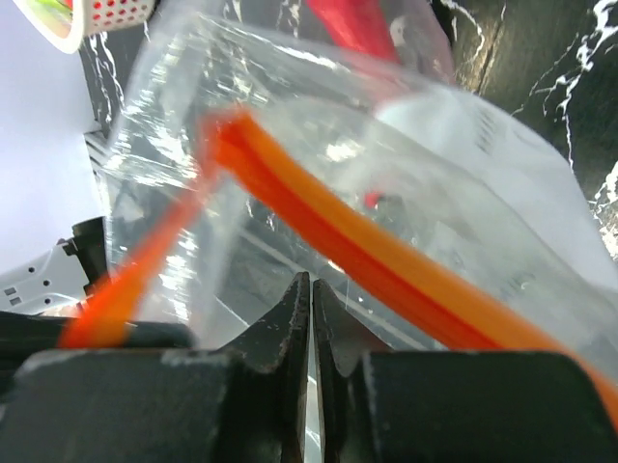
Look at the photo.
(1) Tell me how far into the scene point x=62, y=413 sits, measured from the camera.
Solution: 3.1 cm
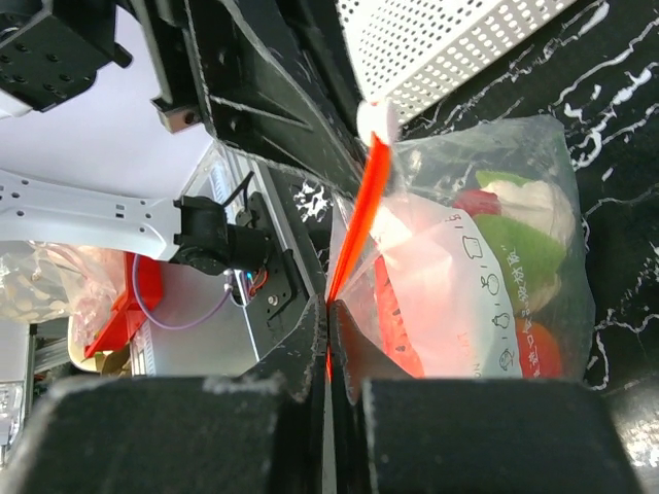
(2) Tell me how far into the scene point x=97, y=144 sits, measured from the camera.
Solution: 71.0 cm
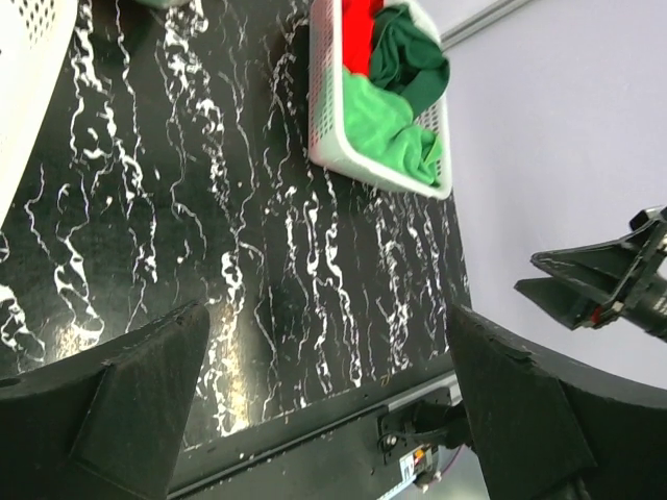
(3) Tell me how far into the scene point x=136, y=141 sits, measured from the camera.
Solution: 42.6 cm
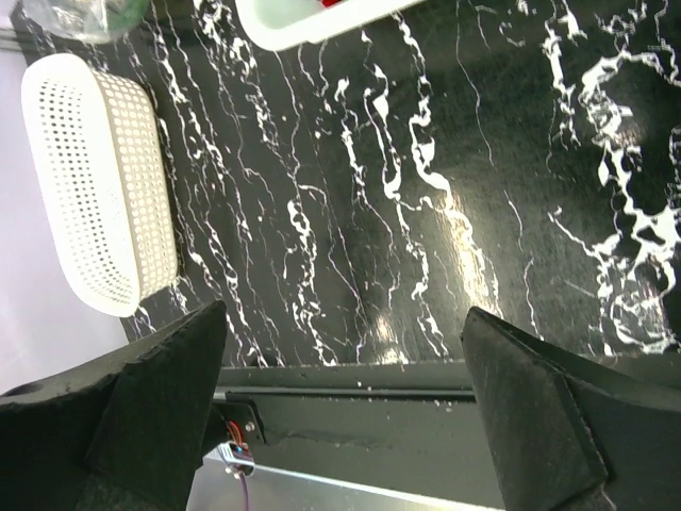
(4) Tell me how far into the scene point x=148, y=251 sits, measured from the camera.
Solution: 58.1 cm
